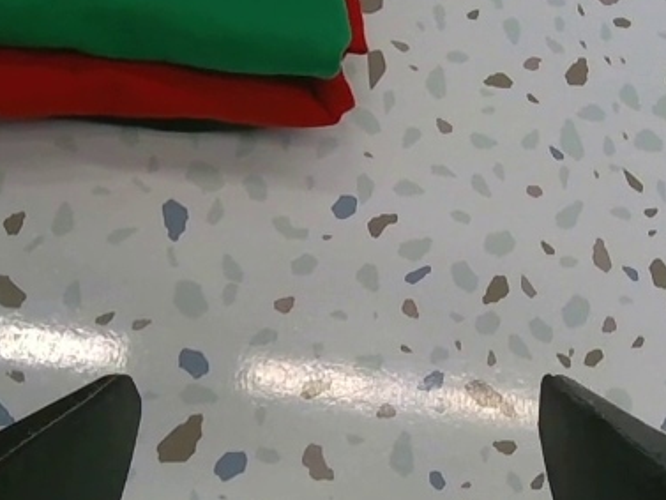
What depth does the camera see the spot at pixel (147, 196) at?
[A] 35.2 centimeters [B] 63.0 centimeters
A
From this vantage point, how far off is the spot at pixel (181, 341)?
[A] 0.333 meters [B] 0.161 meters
A
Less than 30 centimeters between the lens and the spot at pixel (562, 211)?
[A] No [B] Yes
A
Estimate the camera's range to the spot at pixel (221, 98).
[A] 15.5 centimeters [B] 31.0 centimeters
B
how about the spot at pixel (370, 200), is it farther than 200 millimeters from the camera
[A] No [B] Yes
B
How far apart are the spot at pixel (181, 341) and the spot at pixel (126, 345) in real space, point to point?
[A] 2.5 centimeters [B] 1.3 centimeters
A
